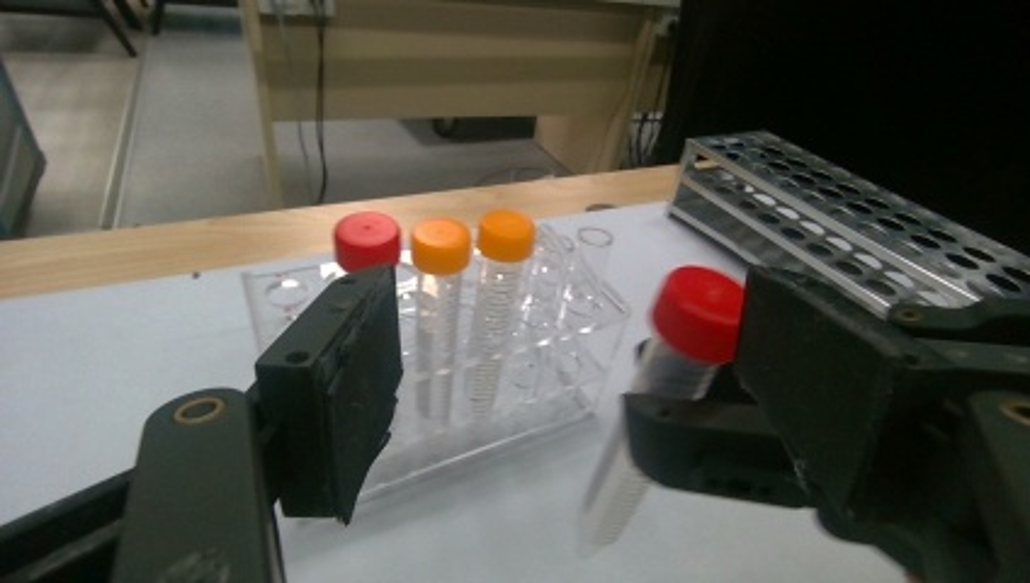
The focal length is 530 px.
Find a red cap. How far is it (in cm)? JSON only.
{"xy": [698, 304], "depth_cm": 11.0}
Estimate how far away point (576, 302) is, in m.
0.24
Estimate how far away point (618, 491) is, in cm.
15.4
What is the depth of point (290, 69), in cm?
130.6
